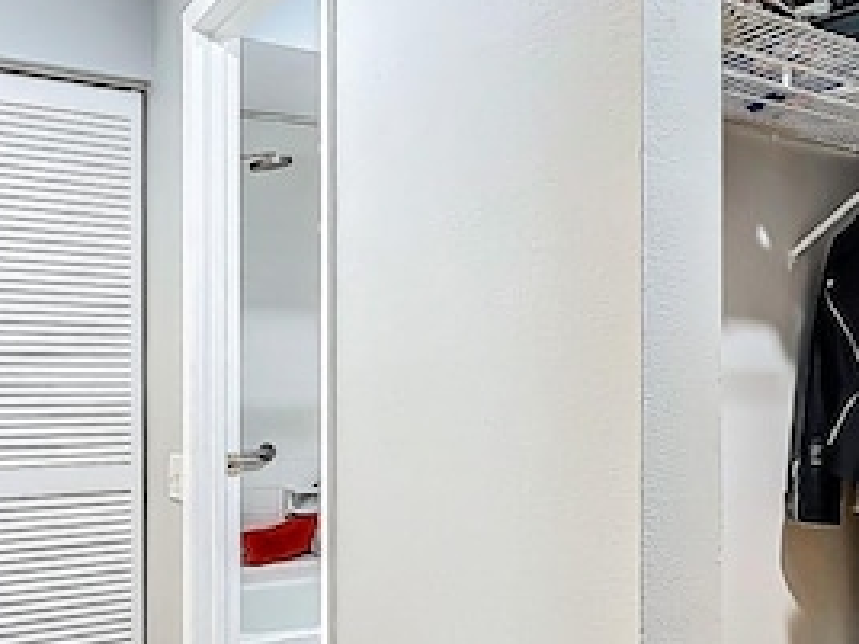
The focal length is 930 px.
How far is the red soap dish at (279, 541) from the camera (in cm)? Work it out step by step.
Edge pixels: (241, 547), (317, 531)
Physical size ≈ 29.9 cm
Apparent size = √((317 - 241)² + (547 - 531)²) = 78 px
Distance from the camera = focal length × physical size / apparent size = 930 × 29.9 / 78 = 356.5 cm
